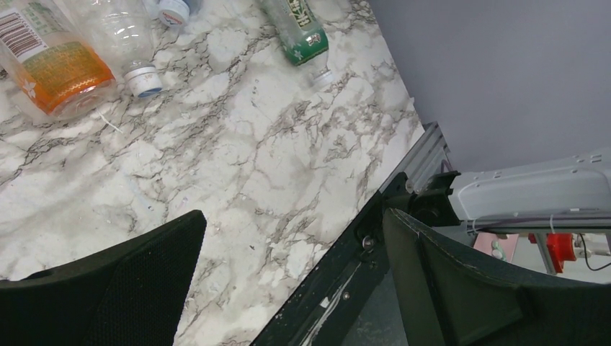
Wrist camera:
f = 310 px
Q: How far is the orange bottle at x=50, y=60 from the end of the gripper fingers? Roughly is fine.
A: I estimate 10 in.
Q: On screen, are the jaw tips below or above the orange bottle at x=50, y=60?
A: The jaw tips appear below the orange bottle at x=50, y=60 in the image.
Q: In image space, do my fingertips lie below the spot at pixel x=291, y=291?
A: No.
